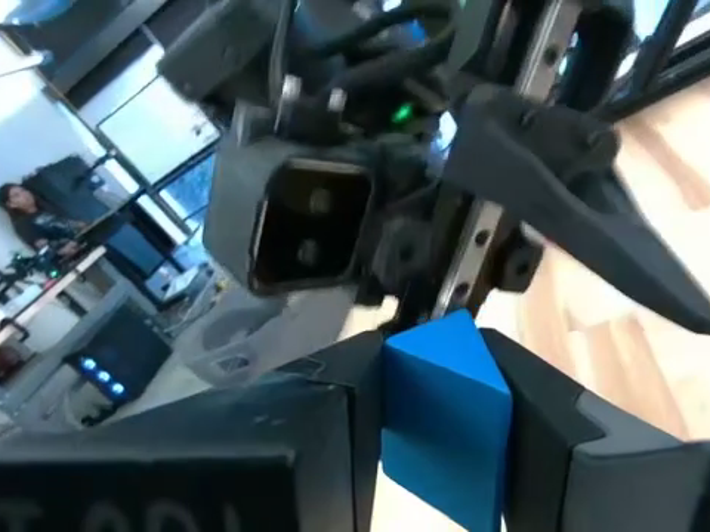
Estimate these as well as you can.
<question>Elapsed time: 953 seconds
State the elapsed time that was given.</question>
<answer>953 seconds</answer>
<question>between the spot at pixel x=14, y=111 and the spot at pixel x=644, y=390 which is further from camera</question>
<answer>spot at pixel x=14, y=111</answer>
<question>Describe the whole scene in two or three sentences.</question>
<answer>A blue block is held between the dark jaws of a gripper in the foreground, with another black robotic gripper right behind it. The view is tilted, showing a light wooden surface on the right. In the background on the left, a person sits in a room with large windows and various equipment.</answer>
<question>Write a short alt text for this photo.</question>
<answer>A gripper holds a blue block close to a second black robotic gripper in a bright room.</answer>
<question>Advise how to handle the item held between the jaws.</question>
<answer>Grip it firmly by opposite flat sides.</answer>
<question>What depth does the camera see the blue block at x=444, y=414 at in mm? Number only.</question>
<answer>86</answer>
